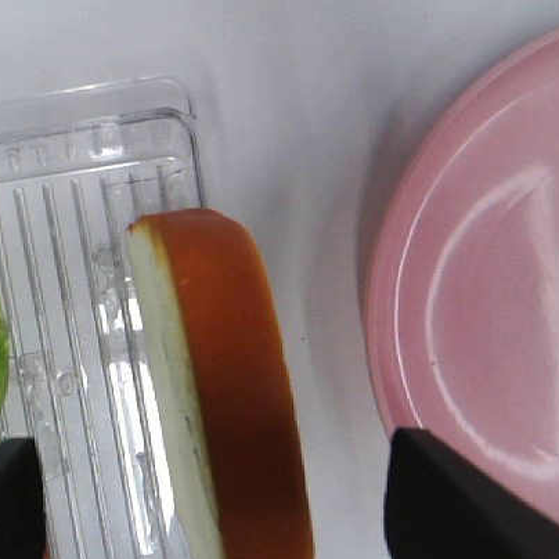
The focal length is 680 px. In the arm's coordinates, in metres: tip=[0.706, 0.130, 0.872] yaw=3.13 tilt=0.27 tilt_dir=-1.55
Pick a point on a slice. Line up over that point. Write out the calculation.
Slice: at (219, 374)
Where the gripper would land: (208, 469)
Gap right in the image ~ 0.002 m
Gap up in the image ~ 0.018 m
Image right, in the arm's axes = (cos(yaw), sin(yaw)) = (cos(3.13), sin(3.13)) = (-1.000, 0.012)
Image up, in the arm's axes = (-sin(yaw), cos(yaw)) = (-0.012, -1.000)
Move = gap right * image right + gap up * image up = 0.002 * (-1.000, 0.012) + 0.018 * (-0.012, -1.000) = (-0.002, -0.018) m
New position = tip + move = (0.706, 0.130) + (-0.002, -0.018) = (0.704, 0.112) m
Distance to move = sqrt((-0.002)**2 + (-0.018)**2) = 0.018 m
Lined up before the move (within 0.02 m)? 0.018 < 0.02, so yes
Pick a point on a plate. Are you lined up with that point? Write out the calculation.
Plate: at (511, 287)
Where the gripper would land: (208, 469)
Gap right in the image ~ 0.113 m
Gap up in the image ~ 0.026 m
Image right, in the arm's axes = (cos(yaw), sin(yaw)) = (cos(3.13), sin(3.13)) = (-1.000, 0.012)
Image up, in the arm's axes = (-sin(yaw), cos(yaw)) = (-0.012, -1.000)
Move = gap right * image right + gap up * image up = 0.113 * (-1.000, 0.012) + 0.026 * (-0.012, -1.000) = (-0.113, -0.025) m
New position = tip + move = (0.706, 0.130) + (-0.113, -0.025) = (0.593, 0.105) m
Distance to move = sqrt((-0.113)**2 + (-0.025)**2) = 0.116 m
Lined up (within 0.02 m)? 0.116 >= 0.02, so no
